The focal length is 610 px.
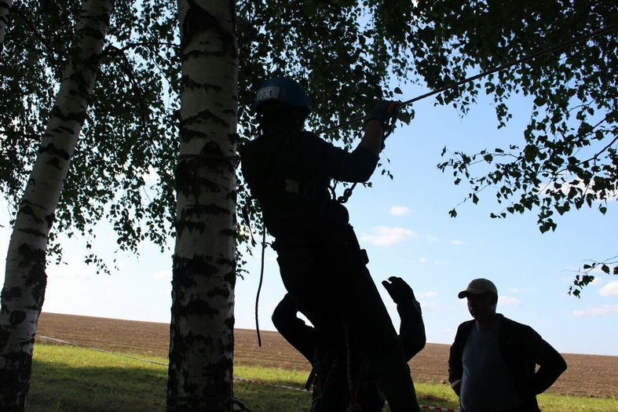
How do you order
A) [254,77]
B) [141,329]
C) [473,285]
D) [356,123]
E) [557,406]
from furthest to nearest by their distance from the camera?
[141,329] → [557,406] → [356,123] → [254,77] → [473,285]

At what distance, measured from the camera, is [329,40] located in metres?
8.08

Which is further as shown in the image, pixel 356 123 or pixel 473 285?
pixel 356 123

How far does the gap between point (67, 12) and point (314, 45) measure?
3291 millimetres

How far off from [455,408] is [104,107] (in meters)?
8.70

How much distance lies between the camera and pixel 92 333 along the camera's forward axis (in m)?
40.5

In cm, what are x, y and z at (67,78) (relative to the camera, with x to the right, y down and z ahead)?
(-277, -145, 700)

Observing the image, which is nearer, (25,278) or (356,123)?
(25,278)

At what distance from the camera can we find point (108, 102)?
10672 mm

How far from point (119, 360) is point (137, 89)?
40.4 feet

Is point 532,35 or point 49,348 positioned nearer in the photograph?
point 532,35

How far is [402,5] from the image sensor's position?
24.1 ft

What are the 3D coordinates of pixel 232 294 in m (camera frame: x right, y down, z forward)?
(-0.41, 0.47, 3.25)

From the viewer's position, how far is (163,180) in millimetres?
11219

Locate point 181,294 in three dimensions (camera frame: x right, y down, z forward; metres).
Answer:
(-0.66, 0.45, 3.14)

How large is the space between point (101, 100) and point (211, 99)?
802 centimetres

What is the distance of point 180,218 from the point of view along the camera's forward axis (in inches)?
129

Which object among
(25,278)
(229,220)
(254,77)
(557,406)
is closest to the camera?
(229,220)

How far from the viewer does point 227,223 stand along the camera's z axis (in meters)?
3.28

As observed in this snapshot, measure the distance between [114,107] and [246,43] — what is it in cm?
403

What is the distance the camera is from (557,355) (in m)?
4.88

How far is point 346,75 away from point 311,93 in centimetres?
89

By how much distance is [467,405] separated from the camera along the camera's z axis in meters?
5.16
